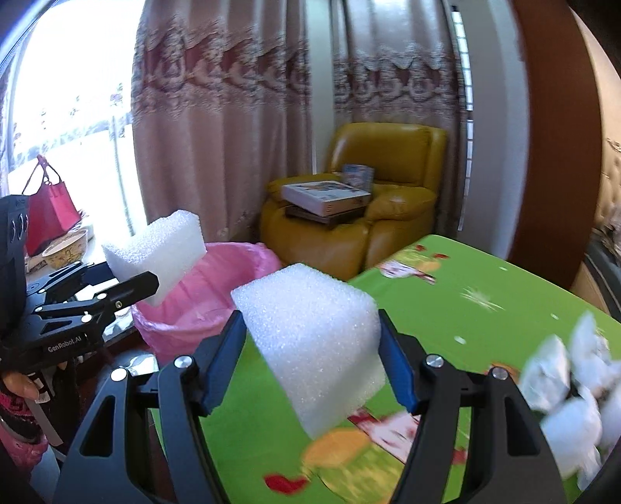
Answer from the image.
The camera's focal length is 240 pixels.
[request] Which has more distance from the camera: the spot at column 476, row 329 or the spot at column 249, row 189?
[reply] spot at column 249, row 189
[request] Quick one: depth of the spot at column 366, row 57, in cm? Digits only.
[reply] 137.1
[request] Which is nearer to the camera, would you say: the spot at column 139, row 165 or the spot at column 214, row 348?
[reply] spot at column 214, row 348
[request] How far away from the viewer does the spot at column 259, row 404 sit, in cm? Digits only.
[reply] 18.8
[request] Looking at this photo, what's the depth of the spot at column 499, row 229, in cm? Digits only.
[reply] 112.6
[request] How far is the spot at column 249, row 189 to the spot at column 366, row 57, in cm? Digits only.
[reply] 142.0
